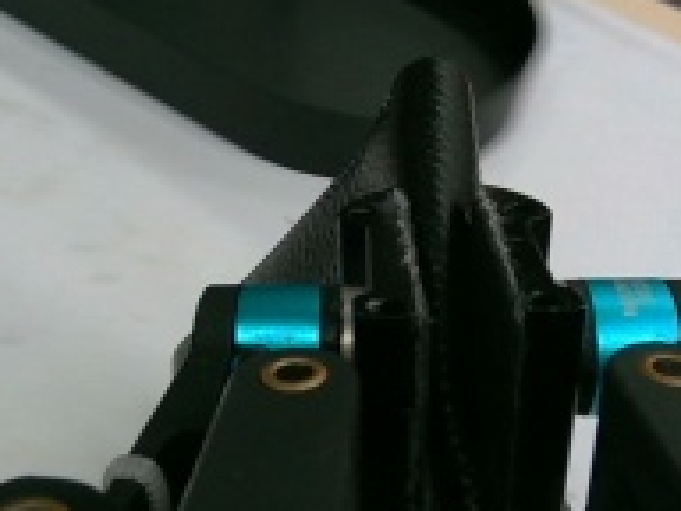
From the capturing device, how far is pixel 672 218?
0.292 meters

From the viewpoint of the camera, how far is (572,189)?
295mm

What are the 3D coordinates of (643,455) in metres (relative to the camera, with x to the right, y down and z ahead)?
(0.027, 0.018, 0.067)

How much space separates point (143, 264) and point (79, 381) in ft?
0.148

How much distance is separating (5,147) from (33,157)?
0.011 meters

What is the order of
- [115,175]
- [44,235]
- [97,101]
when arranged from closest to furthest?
[44,235]
[115,175]
[97,101]

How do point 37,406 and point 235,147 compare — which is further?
point 235,147

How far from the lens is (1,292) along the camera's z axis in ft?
0.754

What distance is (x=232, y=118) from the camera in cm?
27.6

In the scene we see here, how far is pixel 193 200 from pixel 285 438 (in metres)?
0.205

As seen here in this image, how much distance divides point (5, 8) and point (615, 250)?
0.829ft

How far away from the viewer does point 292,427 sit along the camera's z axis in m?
0.069

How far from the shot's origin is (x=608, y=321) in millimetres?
86

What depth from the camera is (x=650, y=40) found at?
1.230 feet

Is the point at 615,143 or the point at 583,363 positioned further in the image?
the point at 615,143

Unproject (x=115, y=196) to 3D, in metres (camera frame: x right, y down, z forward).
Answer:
(-0.074, -0.019, 0.261)

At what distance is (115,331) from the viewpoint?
0.742 ft
